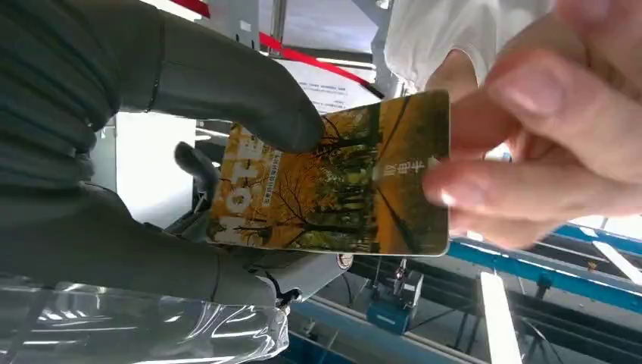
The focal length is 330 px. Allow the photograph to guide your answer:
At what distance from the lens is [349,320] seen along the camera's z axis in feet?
7.634

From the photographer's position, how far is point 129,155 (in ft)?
9.744

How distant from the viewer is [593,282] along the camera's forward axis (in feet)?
12.263

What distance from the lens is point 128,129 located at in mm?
2887

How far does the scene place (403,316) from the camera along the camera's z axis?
201.0cm
